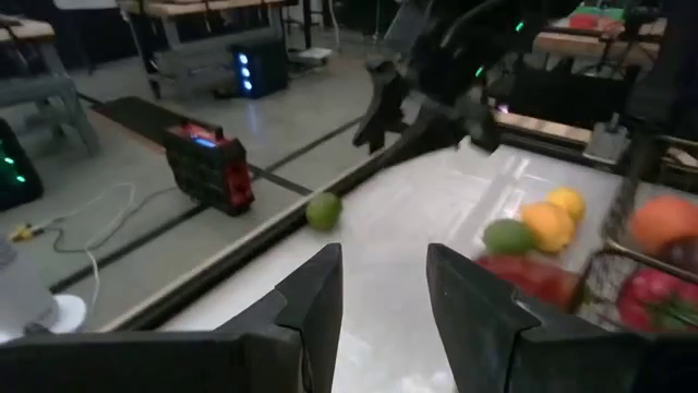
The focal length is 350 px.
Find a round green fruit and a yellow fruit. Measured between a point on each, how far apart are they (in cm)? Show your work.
Round green fruit: at (507, 238), depth ≈ 42.3 cm
Yellow fruit: at (546, 218), depth ≈ 43.1 cm
Difference in the image plane ≈ 5.7 cm
Depth difference = 43.1 - 42.3 = 0.8 cm
Distance = √(difference in the image plane² + depth difference²) = √(5.7² + 0.8²) = 5.8 cm
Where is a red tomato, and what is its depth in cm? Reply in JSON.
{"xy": [543, 282], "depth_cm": 36.7}
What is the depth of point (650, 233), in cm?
40.8
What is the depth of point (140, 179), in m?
2.18
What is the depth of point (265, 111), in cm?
305.7
